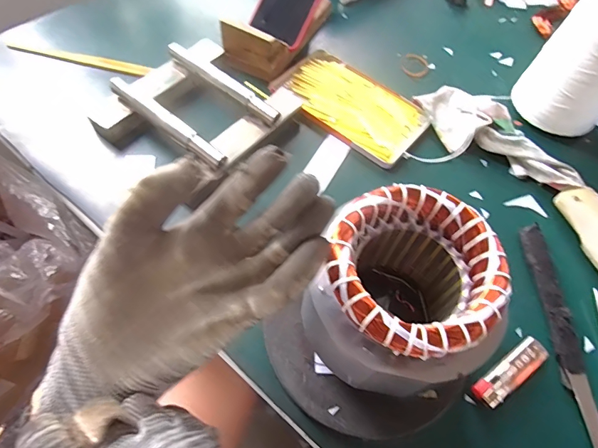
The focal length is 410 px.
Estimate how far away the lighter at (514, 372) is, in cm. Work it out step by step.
Edge pixels: (478, 400), (541, 344)
True size ~ 8.1 cm
Size in pixels = sqrt((541 - 478)**2 + (400 - 344)**2) = 84 px
Distance = focal length * true size / size in pixels = 410 * 8.1 / 84 = 39.5 cm
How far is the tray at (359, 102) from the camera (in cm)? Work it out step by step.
Edge pixels: (291, 67), (411, 146)
True size ~ 19.6 cm
Size in pixels = sqrt((411 - 291)**2 + (146 - 67)**2) = 144 px
Distance = focal length * true size / size in pixels = 410 * 19.6 / 144 = 55.8 cm
